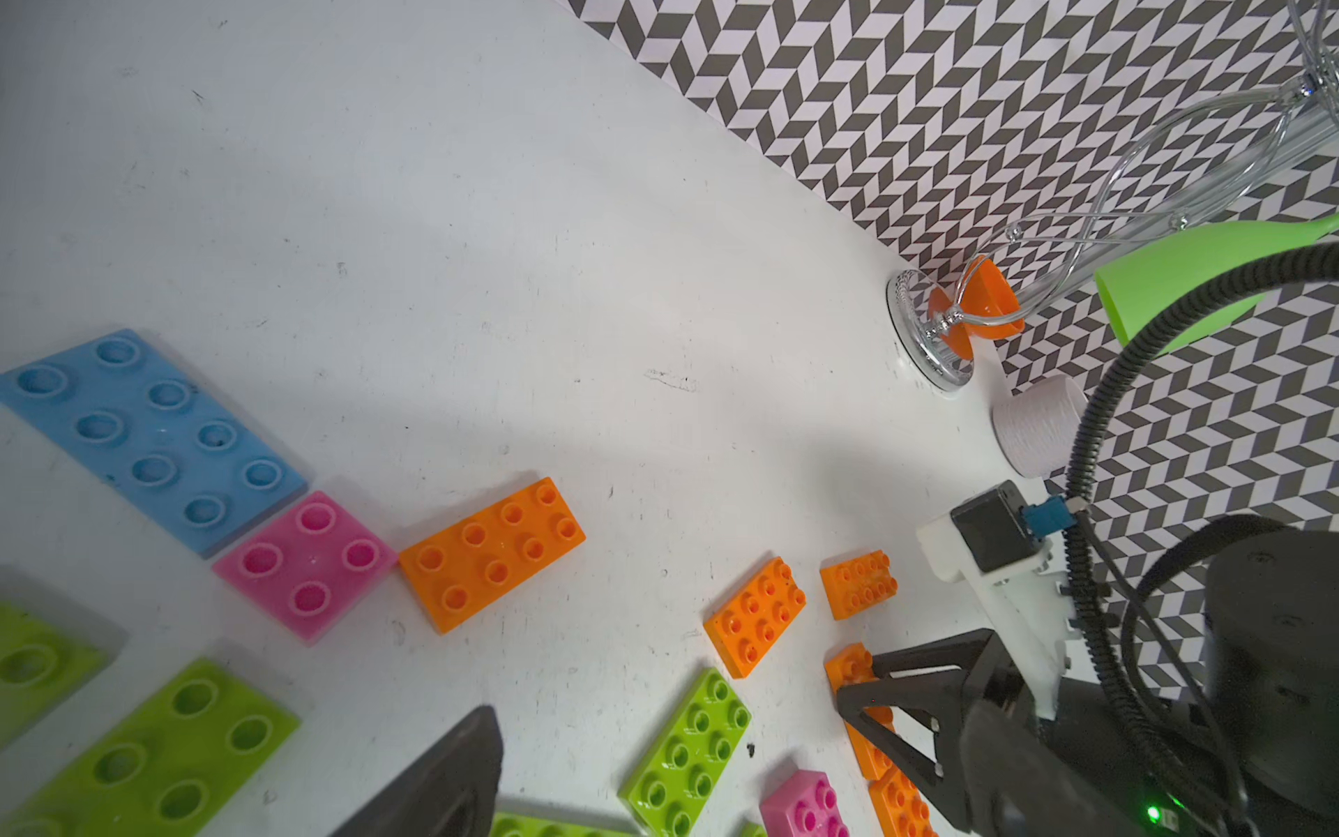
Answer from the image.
The distance of the blue brick at (152, 436) from the pink square at (307, 562) is about 58 millimetres.
Judging by eye, the orange brick at (494, 554) is 186 millimetres from the camera.
From the viewpoint of this photo, the pink square at (307, 562) is 146 millimetres away.
The z-distance from the camera to the blue brick at (152, 436) is 142 millimetres.
Side to side, the width of the orange brick at (494, 554) is about 32 millimetres.
